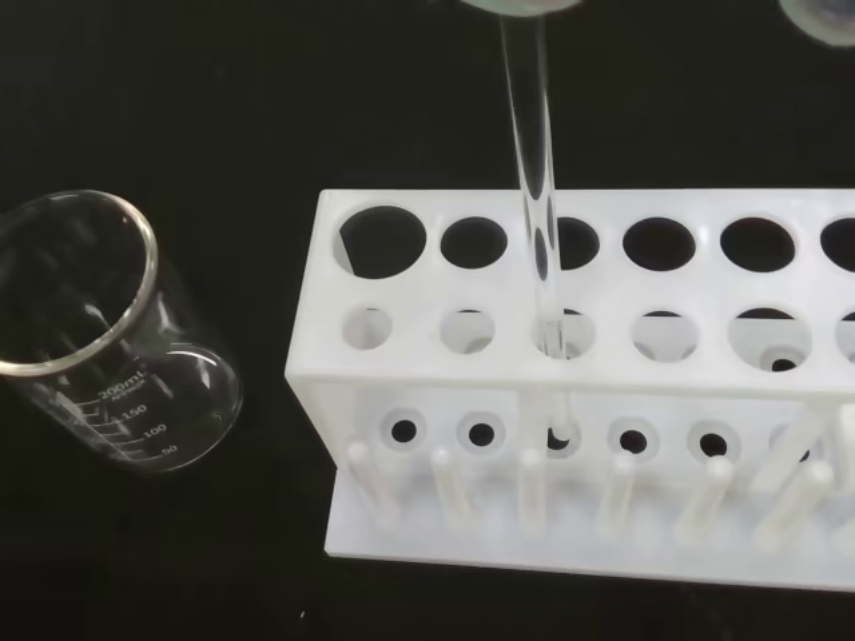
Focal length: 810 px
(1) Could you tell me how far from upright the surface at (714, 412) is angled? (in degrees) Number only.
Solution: 84
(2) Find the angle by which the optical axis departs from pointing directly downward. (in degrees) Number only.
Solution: 31
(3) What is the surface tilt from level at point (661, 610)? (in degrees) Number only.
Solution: 0
